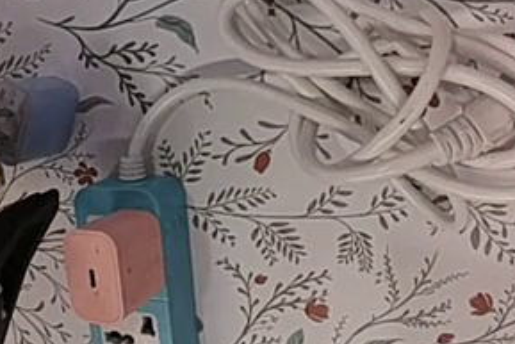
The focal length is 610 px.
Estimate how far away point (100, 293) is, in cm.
24.1
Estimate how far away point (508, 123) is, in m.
0.219
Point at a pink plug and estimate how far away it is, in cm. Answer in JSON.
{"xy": [114, 257], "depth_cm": 23.8}
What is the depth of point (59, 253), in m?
0.331
